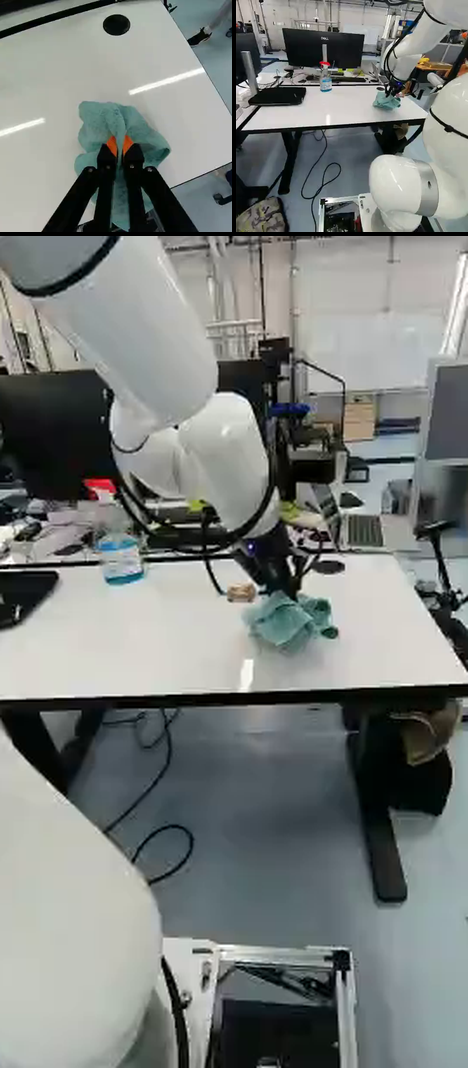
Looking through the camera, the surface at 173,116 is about 30 cm away.
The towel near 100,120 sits 18 cm from the camera.
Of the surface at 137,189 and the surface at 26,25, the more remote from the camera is the surface at 26,25.
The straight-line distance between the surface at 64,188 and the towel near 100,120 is 20 cm.
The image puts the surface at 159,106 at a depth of 31 cm.
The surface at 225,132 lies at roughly 28 cm from the camera.
